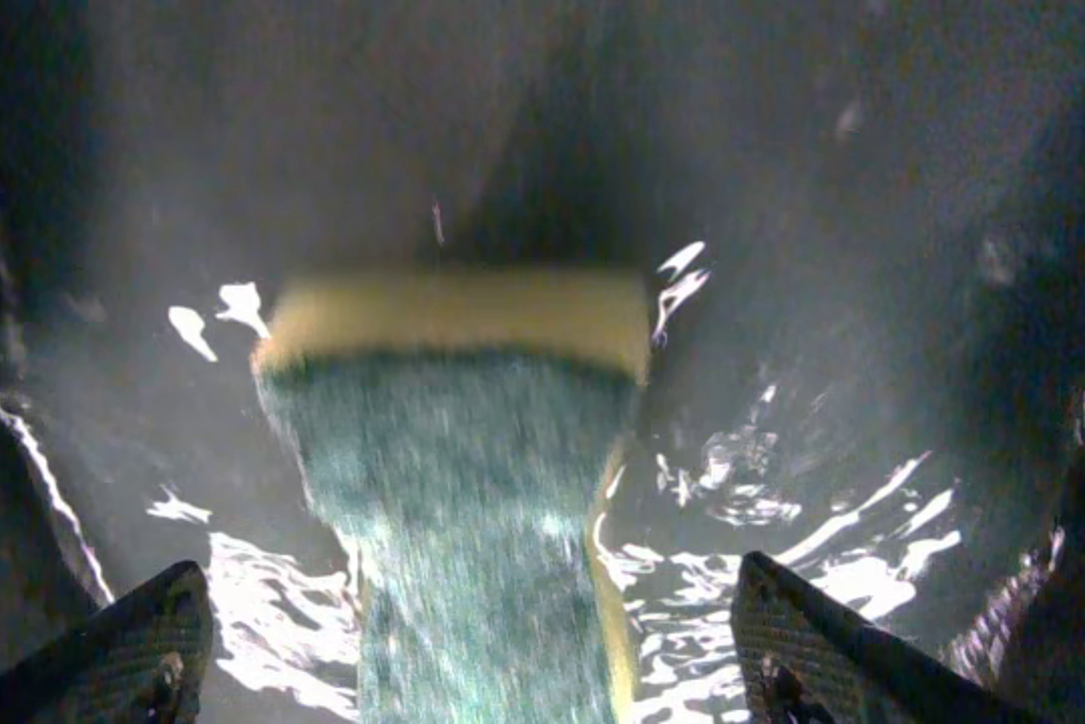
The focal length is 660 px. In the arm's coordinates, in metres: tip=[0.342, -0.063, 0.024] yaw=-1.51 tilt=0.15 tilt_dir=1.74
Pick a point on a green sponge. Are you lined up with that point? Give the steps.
Green sponge: pixel (457, 483)
Going straight down, the gripper lands at: (478, 555)
Error right in the picture ≈ -0.003 m
Error up in the picture ≈ 0.013 m
Picture right, in the arm's axes = (cos(yaw), sin(yaw)) = (cos(-1.51), sin(-1.51)) = (0.061, -0.998)
Picture up, in the arm's axes = (-sin(yaw), cos(yaw)) = (0.998, 0.061)
Move = error right * picture right + error up * picture up = -0.003 * (0.061, -0.998) + 0.013 * (0.998, 0.061) = (0.013, 0.004) m
Target = tip + move = (0.342, -0.063) + (0.013, 0.004) = (0.355, -0.059) m
Distance to move = sqrt(0.013^2 + 0.004^2) = 0.014 m
Lined up (within 0.02 m)? 0.014 < 0.02, so yes
